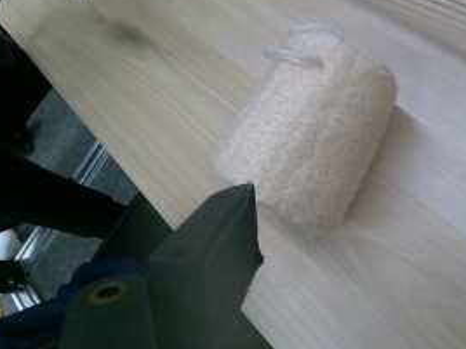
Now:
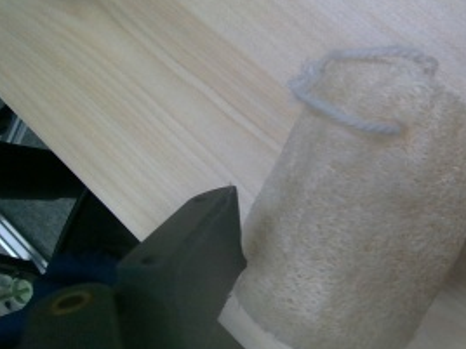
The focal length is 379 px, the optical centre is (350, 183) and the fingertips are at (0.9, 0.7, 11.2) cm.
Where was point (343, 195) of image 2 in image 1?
[282, 96]
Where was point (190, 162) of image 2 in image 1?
[202, 147]
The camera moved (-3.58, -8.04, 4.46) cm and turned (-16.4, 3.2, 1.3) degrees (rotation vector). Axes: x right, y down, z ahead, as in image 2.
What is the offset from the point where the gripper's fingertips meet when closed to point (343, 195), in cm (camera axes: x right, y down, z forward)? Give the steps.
In image 1: (282, 96)
Lens distortion: small
Without the rotation = (282, 96) rotated by (16.4, -3.2, -1.3) degrees = (247, -30)
Shift in y = -30 − 195 = -225 px
Pixels from centre = -30 − 183 = -213 px
Depth = (focal length × move down − pixels from centre × move ahead) / shift = (379 × (-8.04) − (-213) × 4.46) / (-225) = (-3047.16 − (-949.98)) / (-225) = -2097.18 / (-225) = 9.3 cm
Right of the camera = (x − centre x) × depth / focal length = (343 − 350) × 9.3 / 379 = -0.2 cm
Down from the camera = (y − centre y) × depth / focal length = (195 − 183) × 9.3 / 379 = 0.3 cm
From the fingertips = (right, down, depth) − fingertips = (-0.2, 0.3, 9.3) − (0.9, 0.7, 11.2) = (-1.1, -0.4, -1.9) cm
Between the fingers? yes
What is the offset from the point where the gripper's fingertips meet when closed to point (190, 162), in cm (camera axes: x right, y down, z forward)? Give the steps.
In image 1: (202, 147)
Lens distortion: small
Without the rotation = (202, 147) rotated by (16.4, -3.2, -1.3) degrees = (163, 33)
Shift in y = 33 − 162 = -129 px
Pixels from centre = 33 − 183 = -150 px
Depth = (focal length × move down − pixels from centre × move ahead) / shift = (379 × (-8.04) − (-150) × 4.46) / (-129) = (-3047.16 − (-669)) / (-129) = -2378.16 / (-129) = 18.4 cm
Right of the camera = (x − centre x) × depth / focal length = (190 − 350) × 18.4 / 379 = -7.8 cm
Down from the camera = (y − centre y) × depth / focal length = (162 − 183) × 18.4 / 379 = -1.0 cm
From the fingertips = (right, down, depth) − fingertips = (-7.8, -1.0, 18.4) − (0.9, 0.7, 11.2) = (-8.7, -1.7, 7.2) cm
Between the fingers? no
